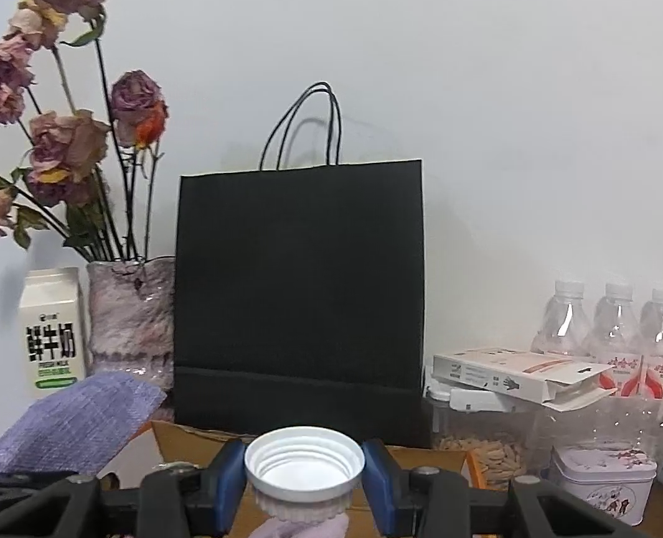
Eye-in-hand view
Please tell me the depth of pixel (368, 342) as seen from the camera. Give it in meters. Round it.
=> Roughly 0.41 m.
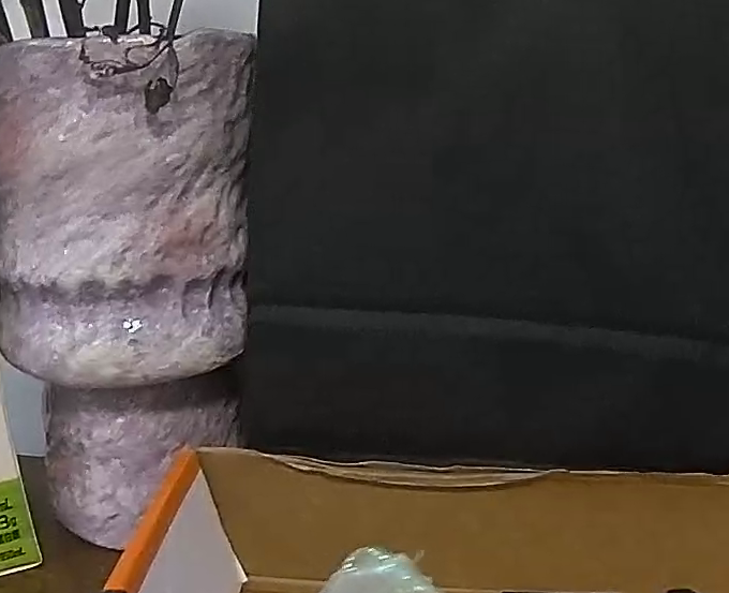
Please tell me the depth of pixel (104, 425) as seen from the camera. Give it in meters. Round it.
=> Roughly 0.35 m.
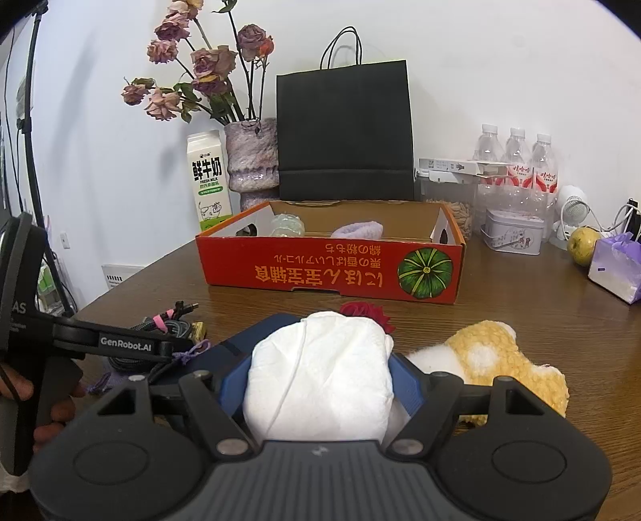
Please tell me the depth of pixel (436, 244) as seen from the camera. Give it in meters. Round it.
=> Roughly 0.28 m.
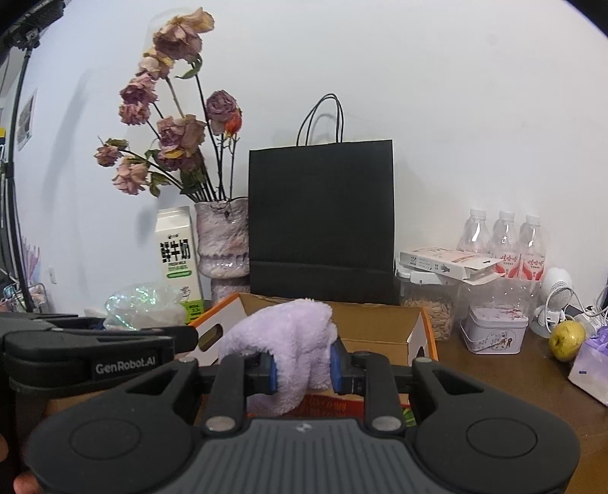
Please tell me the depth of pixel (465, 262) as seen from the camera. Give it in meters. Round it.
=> Roughly 0.36 m.
